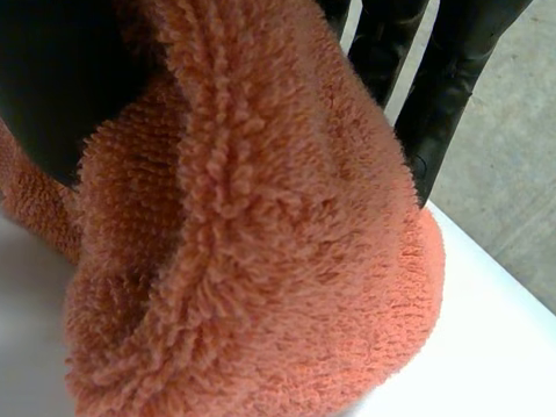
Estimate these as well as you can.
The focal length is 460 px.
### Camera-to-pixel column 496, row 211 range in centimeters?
60.8 cm

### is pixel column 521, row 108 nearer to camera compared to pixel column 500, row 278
nope

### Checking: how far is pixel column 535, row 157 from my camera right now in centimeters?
58.6 cm

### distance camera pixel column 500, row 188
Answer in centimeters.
60.6 cm

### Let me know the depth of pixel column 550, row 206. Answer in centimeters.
57.2 cm

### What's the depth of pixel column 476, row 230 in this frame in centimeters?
62.0 cm

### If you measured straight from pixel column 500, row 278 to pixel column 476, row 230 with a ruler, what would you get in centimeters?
11.9 cm

